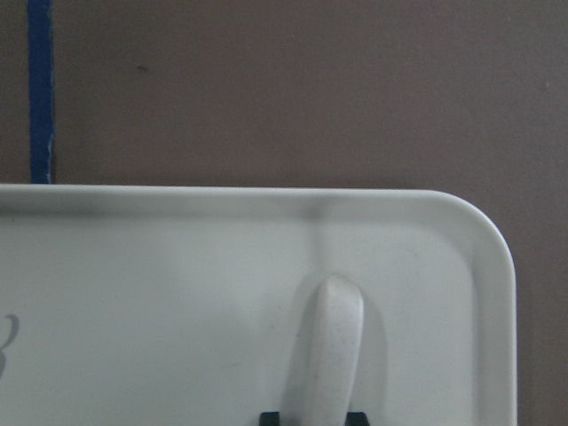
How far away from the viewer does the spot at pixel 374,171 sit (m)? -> 0.167
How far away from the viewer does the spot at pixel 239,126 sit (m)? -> 0.166
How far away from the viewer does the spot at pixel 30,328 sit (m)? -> 0.156
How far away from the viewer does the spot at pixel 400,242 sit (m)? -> 0.162
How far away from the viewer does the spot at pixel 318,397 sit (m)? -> 0.147
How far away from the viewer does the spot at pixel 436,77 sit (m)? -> 0.170
